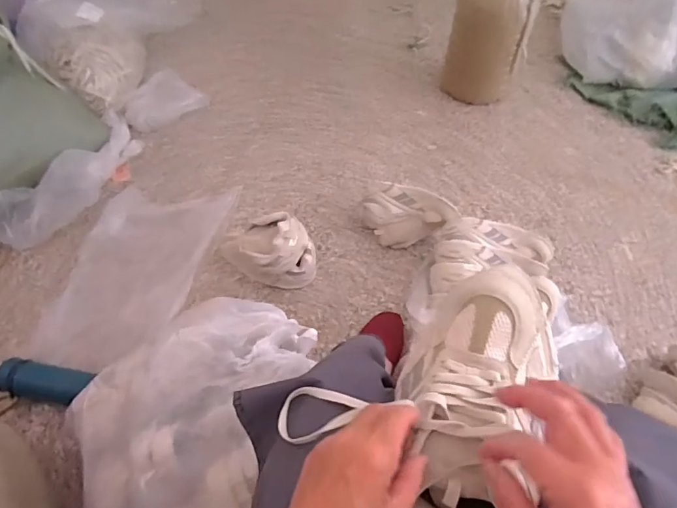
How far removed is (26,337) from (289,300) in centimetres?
51.5

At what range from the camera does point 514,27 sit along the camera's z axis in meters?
1.101

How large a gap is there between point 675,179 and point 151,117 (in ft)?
4.359

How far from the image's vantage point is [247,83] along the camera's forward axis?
1.344 metres

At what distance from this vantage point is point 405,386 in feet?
1.360

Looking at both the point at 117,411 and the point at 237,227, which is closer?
the point at 117,411

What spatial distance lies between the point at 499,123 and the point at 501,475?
1.105 meters

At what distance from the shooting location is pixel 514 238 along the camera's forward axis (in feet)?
2.973

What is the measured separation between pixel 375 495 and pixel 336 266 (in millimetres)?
724

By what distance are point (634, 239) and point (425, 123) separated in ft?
1.890

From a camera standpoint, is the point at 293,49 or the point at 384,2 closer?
the point at 293,49

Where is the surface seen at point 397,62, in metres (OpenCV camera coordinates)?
(0.181, -0.582, 1.385)

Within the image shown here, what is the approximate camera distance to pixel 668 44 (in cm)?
122.2

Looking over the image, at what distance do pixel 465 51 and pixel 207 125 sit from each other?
0.707 metres

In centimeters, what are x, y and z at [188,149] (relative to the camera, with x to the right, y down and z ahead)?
(-38.6, -27.0, 117.4)

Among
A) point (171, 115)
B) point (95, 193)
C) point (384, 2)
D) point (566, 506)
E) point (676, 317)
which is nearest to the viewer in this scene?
point (566, 506)

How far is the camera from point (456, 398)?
36.8cm

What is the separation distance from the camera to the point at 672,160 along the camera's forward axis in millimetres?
1150

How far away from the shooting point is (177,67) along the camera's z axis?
133.3 centimetres

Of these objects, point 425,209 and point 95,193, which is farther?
point 95,193

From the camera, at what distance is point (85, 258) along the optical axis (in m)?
0.969

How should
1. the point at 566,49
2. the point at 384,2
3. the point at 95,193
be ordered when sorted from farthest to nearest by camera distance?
the point at 384,2, the point at 566,49, the point at 95,193

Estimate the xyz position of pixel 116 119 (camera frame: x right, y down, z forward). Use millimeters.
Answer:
(-554, -335, 1138)
